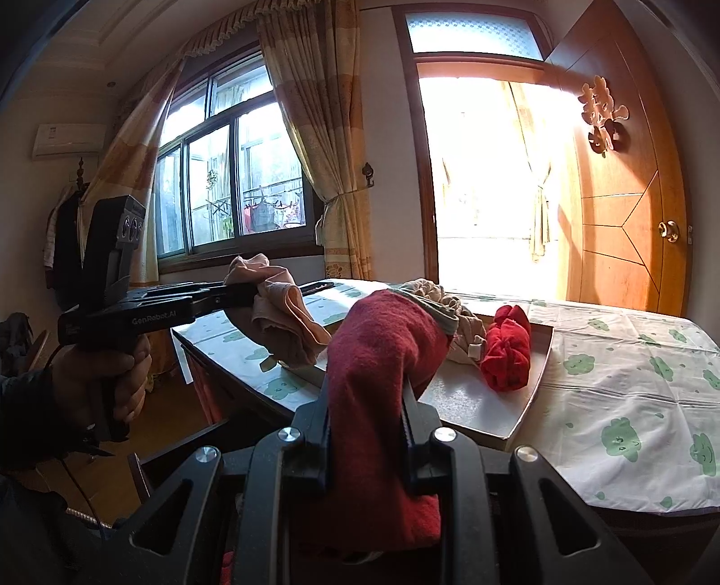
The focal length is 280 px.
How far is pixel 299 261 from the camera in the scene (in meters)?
1.43

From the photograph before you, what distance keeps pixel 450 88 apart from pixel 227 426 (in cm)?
339.4

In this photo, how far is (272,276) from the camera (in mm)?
214

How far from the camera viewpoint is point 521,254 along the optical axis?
2.56 m

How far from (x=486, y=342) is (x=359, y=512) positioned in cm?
26.8

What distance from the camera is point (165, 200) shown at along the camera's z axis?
1.73 meters

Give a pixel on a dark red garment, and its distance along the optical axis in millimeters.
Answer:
(382, 351), 99 millimeters

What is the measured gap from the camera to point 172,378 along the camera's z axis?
1814mm

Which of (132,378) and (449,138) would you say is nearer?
(132,378)

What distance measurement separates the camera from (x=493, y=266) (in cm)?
267.5

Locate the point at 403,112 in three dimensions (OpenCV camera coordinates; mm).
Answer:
(202, -985, 1113)

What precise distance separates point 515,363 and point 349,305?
17.31 inches

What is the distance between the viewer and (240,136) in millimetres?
1428

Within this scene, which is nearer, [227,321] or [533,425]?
[533,425]

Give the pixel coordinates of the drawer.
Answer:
(513, 427)

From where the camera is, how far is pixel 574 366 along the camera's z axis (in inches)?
10.74

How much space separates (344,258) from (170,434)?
1.42m

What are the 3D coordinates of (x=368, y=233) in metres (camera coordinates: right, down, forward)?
(0.027, -0.375, 1.328)

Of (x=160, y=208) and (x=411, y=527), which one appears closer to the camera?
(x=411, y=527)
